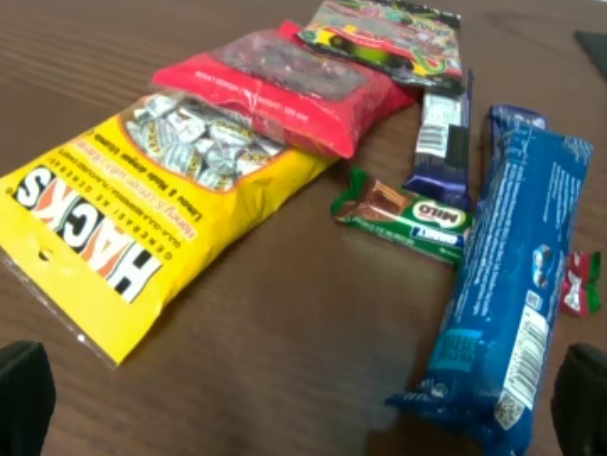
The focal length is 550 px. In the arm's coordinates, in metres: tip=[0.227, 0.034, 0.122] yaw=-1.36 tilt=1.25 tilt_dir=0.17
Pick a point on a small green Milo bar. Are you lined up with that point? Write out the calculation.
Small green Milo bar: pixel (424, 225)
Going straight down, the gripper lands: below the image
Gap right in the image ≈ 0.082 m
Gap up in the image ≈ 0.140 m
Image right, in the arm's axes = (cos(yaw), sin(yaw)) = (cos(-1.36), sin(-1.36)) = (0.209, -0.978)
Image up, in the arm's axes = (-sin(yaw), cos(yaw)) = (0.978, 0.209)
Move = gap right × image right + gap up × image up = 0.082 × (0.209, -0.978) + 0.140 × (0.978, 0.209) = (0.154, -0.051) m
New position = tip + move = (0.227, 0.034) + (0.154, -0.051) = (0.381, -0.017) m
Length of the move = √(0.154² + (-0.051)²) = 0.162 m
Lined up (within 0.02 m)? 0.162 ≥ 0.02, so no
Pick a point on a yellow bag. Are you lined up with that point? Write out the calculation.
Yellow bag: pixel (110, 220)
Going straight down, the gripper lands: below the image
Gap right in the image ≈ -0.070 m
Gap up in the image ≈ 0.117 m
Image right, in the arm's axes = (cos(yaw), sin(yaw)) = (cos(-1.36), sin(-1.36)) = (0.209, -0.978)
Image up, in the arm's axes = (-sin(yaw), cos(yaw)) = (0.978, 0.209)
Move = gap right × image right + gap up × image up = -0.070 × (0.209, -0.978) + 0.117 × (0.978, 0.209) = (0.100, 0.093) m
New position = tip + move = (0.227, 0.034) + (0.100, 0.093) = (0.327, 0.127) m
Length of the move = √(0.100² + 0.093²) = 0.137 m
Lined up (within 0.02 m)? 0.137 ≥ 0.02, so no
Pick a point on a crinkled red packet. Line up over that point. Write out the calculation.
Crinkled red packet: pixel (582, 301)
Going straight down, the gripper lands: below the image
Gap right in the image ≈ 0.162 m
Gap up in the image ≈ 0.107 m
Image right, in the arm's axes = (cos(yaw), sin(yaw)) = (cos(-1.36), sin(-1.36)) = (0.209, -0.978)
Image up, in the arm's axes = (-sin(yaw), cos(yaw)) = (0.978, 0.209)
Move = gap right × image right + gap up × image up = 0.162 × (0.209, -0.978) + 0.107 × (0.978, 0.209) = (0.139, -0.136) m
New position = tip + move = (0.227, 0.034) + (0.139, -0.136) = (0.366, -0.102) m
Length of the move = √(0.139² + (-0.136)²) = 0.194 m
Already lined up (within 0.02 m)? 0.194 ≥ 0.02, so no
